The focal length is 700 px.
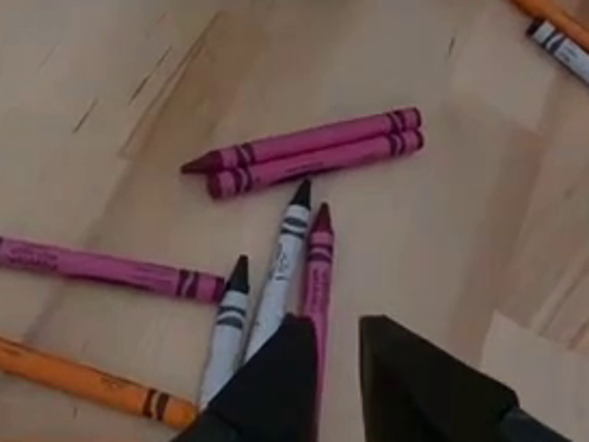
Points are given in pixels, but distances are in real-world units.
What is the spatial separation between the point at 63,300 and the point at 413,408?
161 mm

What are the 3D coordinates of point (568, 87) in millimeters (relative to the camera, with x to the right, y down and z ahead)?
(116, -56, 297)

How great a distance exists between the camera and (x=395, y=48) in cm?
28.0

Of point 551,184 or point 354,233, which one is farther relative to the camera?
point 551,184

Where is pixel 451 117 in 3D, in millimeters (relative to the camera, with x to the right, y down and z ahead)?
(62, -41, 276)

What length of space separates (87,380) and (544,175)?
0.188 meters

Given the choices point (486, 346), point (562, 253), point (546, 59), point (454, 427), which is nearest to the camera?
point (454, 427)

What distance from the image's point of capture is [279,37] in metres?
0.267

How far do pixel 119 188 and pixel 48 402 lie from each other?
7.1 cm

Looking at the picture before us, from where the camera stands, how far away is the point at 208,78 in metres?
0.254

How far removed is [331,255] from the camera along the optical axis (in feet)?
0.778

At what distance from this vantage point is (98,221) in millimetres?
226

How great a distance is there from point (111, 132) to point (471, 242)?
13.5 cm

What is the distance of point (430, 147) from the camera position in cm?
26.9

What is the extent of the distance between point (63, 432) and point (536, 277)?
0.174m

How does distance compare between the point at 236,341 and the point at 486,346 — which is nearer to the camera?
the point at 236,341

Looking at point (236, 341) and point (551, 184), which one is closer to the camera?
point (236, 341)

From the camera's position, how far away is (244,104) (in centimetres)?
25.4

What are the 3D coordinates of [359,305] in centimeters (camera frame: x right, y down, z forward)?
(2.2, 2.9, 24.0)

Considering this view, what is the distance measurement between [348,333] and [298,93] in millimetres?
91

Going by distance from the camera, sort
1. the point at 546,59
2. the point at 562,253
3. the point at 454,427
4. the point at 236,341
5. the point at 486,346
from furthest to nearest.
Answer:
the point at 546,59
the point at 562,253
the point at 486,346
the point at 236,341
the point at 454,427

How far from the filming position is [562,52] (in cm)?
29.6

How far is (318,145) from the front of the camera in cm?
25.0
